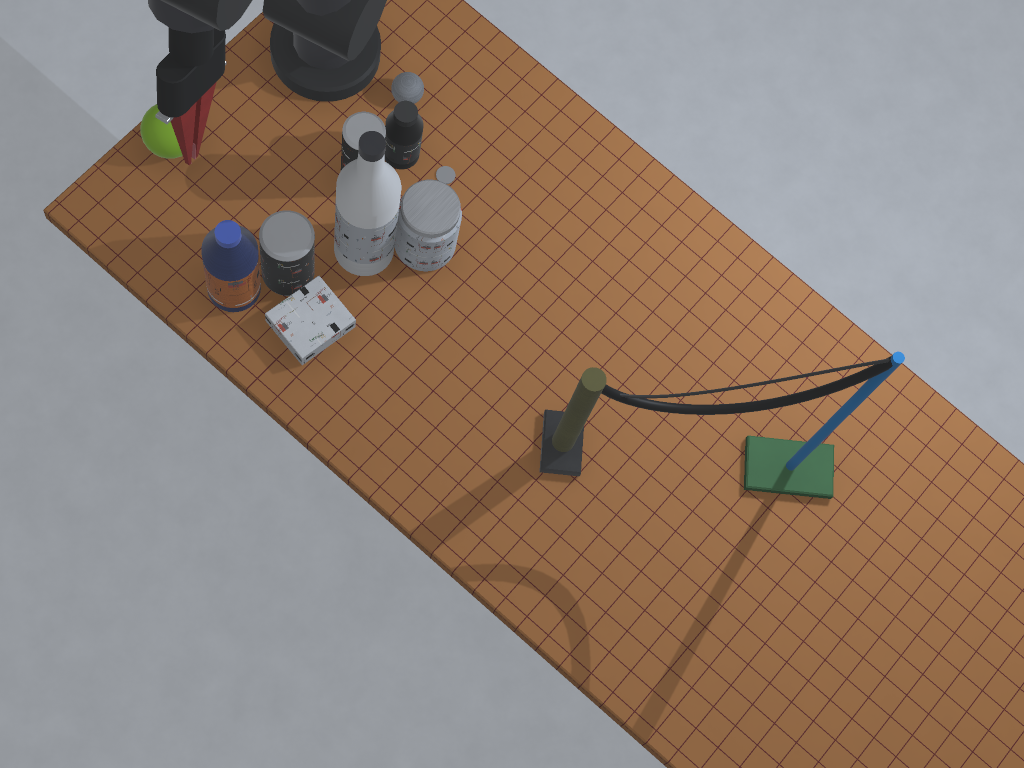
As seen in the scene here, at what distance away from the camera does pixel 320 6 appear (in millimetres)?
2049

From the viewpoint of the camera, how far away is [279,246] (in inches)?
79.72

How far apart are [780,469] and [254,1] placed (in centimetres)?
148.3

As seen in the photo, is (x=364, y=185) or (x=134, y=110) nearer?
(x=364, y=185)

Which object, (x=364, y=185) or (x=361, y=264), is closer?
(x=364, y=185)

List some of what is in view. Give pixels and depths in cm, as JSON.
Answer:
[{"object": "can", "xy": [287, 252], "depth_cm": 202.4}, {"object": "box", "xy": [310, 320], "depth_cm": 210.0}]

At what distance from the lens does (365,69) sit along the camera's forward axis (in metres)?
2.208

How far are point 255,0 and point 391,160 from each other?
102.7 centimetres

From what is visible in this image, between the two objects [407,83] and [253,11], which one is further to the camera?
[253,11]

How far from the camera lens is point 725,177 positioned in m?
3.077

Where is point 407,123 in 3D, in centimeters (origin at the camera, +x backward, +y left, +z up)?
(-210.5, 12.9, 32.2)

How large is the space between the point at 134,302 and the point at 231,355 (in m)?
0.834

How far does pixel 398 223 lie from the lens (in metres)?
2.088

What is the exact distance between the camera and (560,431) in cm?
203.8

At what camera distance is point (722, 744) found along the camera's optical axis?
2021mm

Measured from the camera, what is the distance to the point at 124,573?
273.4 cm

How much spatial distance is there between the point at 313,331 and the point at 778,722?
735mm

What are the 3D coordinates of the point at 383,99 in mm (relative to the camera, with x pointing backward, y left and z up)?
(-2237, 169, 374)
